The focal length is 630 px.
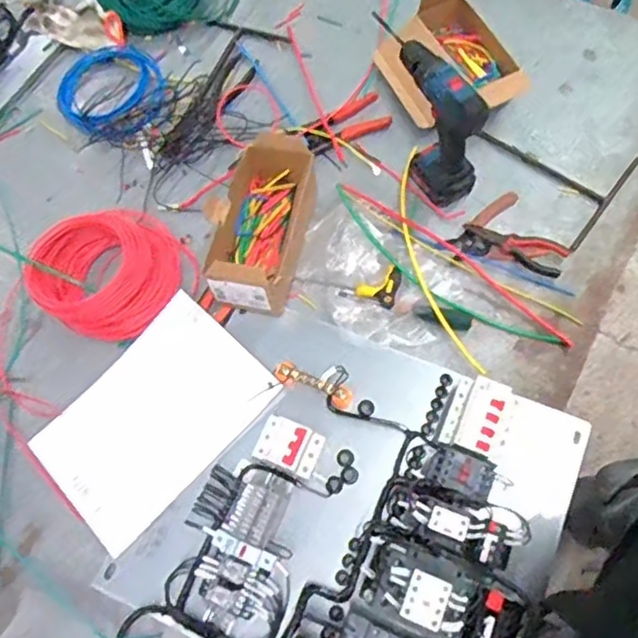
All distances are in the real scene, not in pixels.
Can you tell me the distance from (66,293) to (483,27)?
2.504ft

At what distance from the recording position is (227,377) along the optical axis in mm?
872

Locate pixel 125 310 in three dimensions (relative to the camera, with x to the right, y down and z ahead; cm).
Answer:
(-27.3, -1.2, 89.2)

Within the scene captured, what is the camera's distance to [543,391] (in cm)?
82.6

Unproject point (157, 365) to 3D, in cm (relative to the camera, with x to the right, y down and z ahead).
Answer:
(-22.5, 6.5, 88.4)

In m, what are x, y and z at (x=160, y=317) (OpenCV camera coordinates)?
(-0.226, -0.003, 0.902)

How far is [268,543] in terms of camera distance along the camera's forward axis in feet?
2.449

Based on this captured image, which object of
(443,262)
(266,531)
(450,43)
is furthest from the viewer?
(450,43)

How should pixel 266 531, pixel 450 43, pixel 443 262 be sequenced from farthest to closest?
1. pixel 450 43
2. pixel 443 262
3. pixel 266 531

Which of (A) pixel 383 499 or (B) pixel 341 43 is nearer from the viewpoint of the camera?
(A) pixel 383 499

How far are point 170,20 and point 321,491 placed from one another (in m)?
0.852

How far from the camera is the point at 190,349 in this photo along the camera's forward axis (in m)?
0.882

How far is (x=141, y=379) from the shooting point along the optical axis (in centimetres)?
88.3

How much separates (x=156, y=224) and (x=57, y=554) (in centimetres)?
47.3

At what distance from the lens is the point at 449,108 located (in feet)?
2.538

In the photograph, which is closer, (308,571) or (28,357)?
(308,571)

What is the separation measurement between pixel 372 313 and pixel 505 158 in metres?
0.338

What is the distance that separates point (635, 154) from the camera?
0.940 meters

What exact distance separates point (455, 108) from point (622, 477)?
54.9cm

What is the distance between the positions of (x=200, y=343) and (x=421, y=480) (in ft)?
1.159

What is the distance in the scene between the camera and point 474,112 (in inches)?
29.93

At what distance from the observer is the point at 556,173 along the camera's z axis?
93.8 cm
